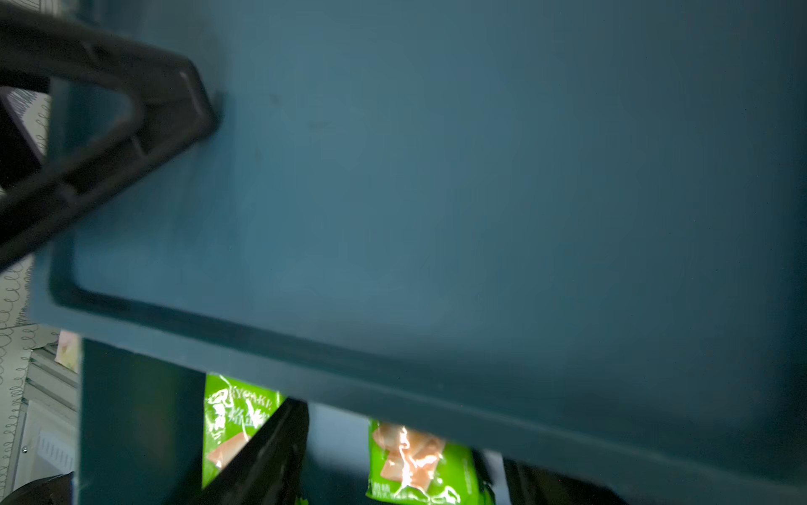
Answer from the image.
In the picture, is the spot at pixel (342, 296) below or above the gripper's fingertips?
Above
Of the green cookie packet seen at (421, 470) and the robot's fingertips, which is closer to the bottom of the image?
The green cookie packet seen at (421, 470)
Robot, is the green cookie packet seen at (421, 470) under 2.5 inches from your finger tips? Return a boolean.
True
